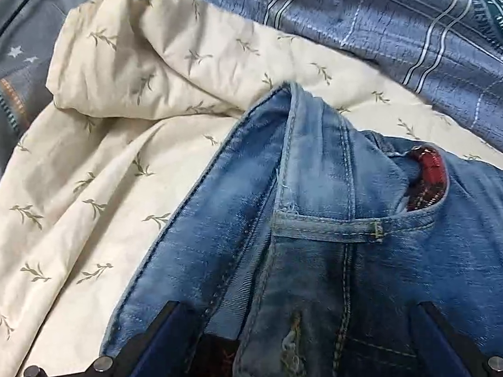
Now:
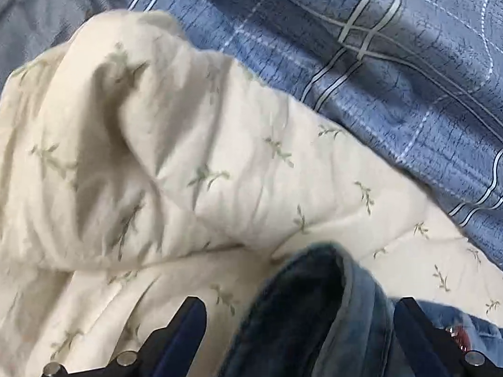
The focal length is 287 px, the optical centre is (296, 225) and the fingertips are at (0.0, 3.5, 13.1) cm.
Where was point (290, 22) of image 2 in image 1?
out of view
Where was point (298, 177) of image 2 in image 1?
[264, 60]
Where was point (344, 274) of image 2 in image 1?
[291, 92]
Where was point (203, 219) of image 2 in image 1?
[196, 80]
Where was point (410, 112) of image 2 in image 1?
[345, 12]
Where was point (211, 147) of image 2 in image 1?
[199, 43]
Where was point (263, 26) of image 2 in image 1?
out of view
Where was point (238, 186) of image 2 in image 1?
[218, 61]
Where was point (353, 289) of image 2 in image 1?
[298, 99]
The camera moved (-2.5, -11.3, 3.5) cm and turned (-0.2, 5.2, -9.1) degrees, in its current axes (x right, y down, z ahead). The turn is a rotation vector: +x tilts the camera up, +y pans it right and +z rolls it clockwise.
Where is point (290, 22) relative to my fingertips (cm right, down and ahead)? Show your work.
Same point in image 1: out of view, so can't triangulate
Depth by eye: about 15.2 cm
Right of the camera: about -0.4 cm
Down from the camera: about -13.1 cm
Offset = (right, down, depth) - fingertips = (-0.4, -13.1, 15.2) - (0.0, 3.5, 13.1) = (-0.4, -16.6, 2.1) cm
If I closed now, would that point be between the fingertips? no
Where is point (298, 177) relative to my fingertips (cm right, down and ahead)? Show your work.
Same point in image 1: (264, 60)
Lens distortion: too large to triangulate
Depth by eye: about 17.1 cm
Right of the camera = (x - centre x) * depth / focal length = (298 - 296) * 17.1 / 287 = 0.1 cm
Down from the camera = (y - centre y) * depth / focal length = (177 - 225) * 17.1 / 287 = -2.9 cm
Offset = (right, down, depth) - fingertips = (0.1, -2.9, 17.1) - (0.0, 3.5, 13.1) = (0.1, -6.4, 4.0) cm
If I closed now, would that point be between the fingertips? no
